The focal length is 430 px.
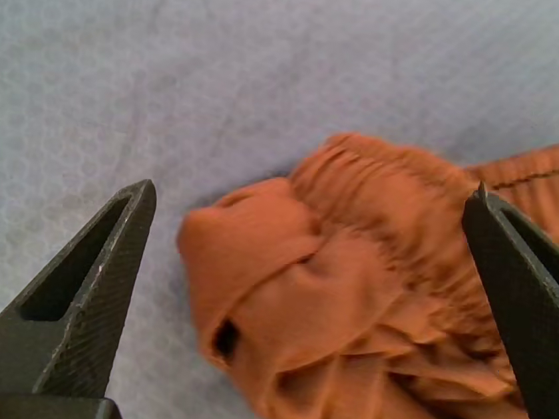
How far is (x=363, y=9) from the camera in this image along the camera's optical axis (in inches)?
9.21

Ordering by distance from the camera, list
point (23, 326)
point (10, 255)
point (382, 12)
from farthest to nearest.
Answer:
point (382, 12)
point (10, 255)
point (23, 326)

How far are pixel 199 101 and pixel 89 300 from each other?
13.8 cm

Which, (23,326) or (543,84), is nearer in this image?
(23,326)

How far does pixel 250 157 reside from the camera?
20.0cm

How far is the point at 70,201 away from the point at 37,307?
108mm

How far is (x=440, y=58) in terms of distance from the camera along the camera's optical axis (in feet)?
0.799

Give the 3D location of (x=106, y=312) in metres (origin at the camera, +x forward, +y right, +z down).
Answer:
(0.085, -0.034, 0.020)

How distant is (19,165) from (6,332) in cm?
12.3

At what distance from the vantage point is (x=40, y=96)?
177 millimetres

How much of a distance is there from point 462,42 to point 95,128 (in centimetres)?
20.5

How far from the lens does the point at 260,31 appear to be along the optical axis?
21.3 centimetres

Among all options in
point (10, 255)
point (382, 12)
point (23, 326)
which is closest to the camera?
point (23, 326)

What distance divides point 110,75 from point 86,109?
19 mm

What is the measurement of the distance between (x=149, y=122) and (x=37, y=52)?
2.09 inches

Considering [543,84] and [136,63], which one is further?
[543,84]

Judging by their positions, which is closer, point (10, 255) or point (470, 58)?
point (10, 255)

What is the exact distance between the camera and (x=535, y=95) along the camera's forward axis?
26.0 centimetres

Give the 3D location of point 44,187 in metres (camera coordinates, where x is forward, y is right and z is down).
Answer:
(0.172, -0.094, -0.009)

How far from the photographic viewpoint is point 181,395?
0.165 meters

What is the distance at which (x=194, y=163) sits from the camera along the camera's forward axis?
0.192 metres

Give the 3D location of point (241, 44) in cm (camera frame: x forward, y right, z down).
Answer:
(20.9, -1.8, -7.9)

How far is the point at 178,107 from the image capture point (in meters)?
0.194
